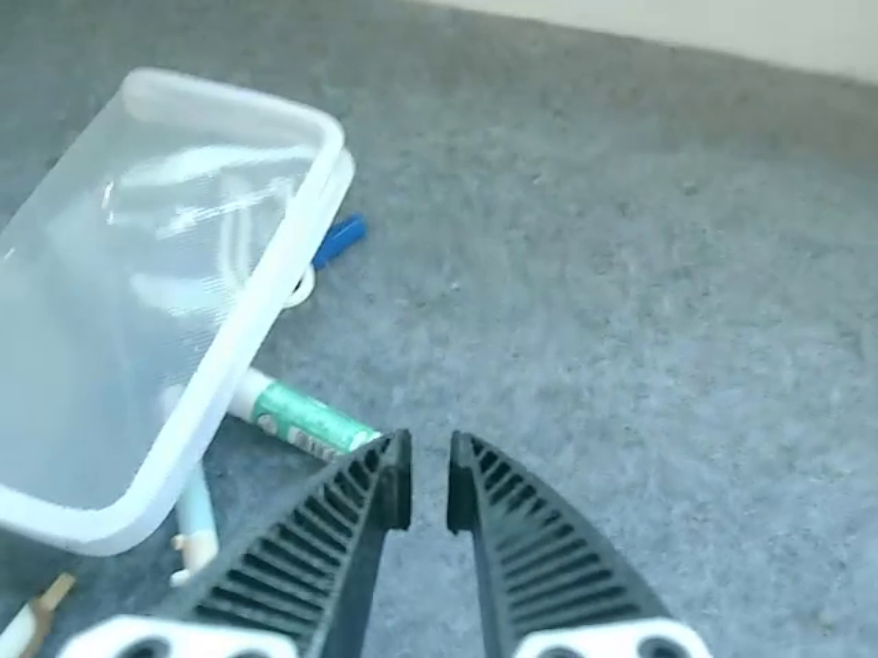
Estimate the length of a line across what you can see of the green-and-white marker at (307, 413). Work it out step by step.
Actual span ~ 1.9 cm
Edges: (293, 443), (315, 398)
Apparent span = sqrt((315 - 293)**2 + (443 - 398)**2) = 50 px
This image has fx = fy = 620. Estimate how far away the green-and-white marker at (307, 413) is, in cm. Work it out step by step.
Depth = focal length * actual span / apparent span = 620 * 1.9 / 50 = 23.6 cm
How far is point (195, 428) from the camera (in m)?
0.208
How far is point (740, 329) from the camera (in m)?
0.307
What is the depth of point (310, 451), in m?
0.241
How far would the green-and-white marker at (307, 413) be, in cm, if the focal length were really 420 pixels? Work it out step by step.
Depth = focal length * actual span / apparent span = 420 * 1.9 / 50 = 16.0 cm
